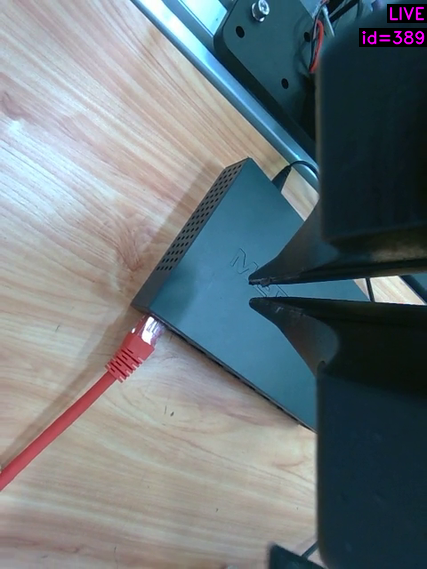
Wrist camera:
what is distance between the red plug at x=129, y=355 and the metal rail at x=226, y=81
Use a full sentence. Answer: The actual distance between the red plug at x=129, y=355 and the metal rail at x=226, y=81 is close to 167 mm.
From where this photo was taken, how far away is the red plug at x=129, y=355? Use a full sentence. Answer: The range from the camera to the red plug at x=129, y=355 is 165 mm.
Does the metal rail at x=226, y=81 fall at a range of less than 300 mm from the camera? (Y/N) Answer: Y
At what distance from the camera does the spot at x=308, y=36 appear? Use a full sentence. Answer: Seen from the camera, the spot at x=308, y=36 lies at a depth of 230 mm.
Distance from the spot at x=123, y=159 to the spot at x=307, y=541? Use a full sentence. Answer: The real-world distance between the spot at x=307, y=541 and the spot at x=123, y=159 is approximately 298 mm.
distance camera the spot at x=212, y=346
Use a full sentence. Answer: The distance from the camera to the spot at x=212, y=346 is 178 mm.
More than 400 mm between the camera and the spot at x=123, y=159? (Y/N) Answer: N
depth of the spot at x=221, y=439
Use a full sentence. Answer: The range from the camera to the spot at x=221, y=439 is 214 mm.
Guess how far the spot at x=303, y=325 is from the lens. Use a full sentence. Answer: From the look of it, the spot at x=303, y=325 is 88 mm from the camera.
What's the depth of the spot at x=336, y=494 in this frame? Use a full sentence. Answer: Looking through the camera, the spot at x=336, y=494 is about 32 mm away.
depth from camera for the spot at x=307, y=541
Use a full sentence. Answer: The spot at x=307, y=541 has a depth from the camera of 261 mm.
